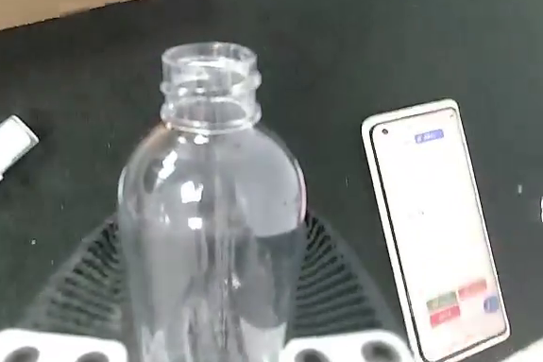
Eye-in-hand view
Along its longest axis, the phone @ (415, 146) measures 16.8 cm.
The phone @ (415, 146) is at a depth of 28.4 cm.
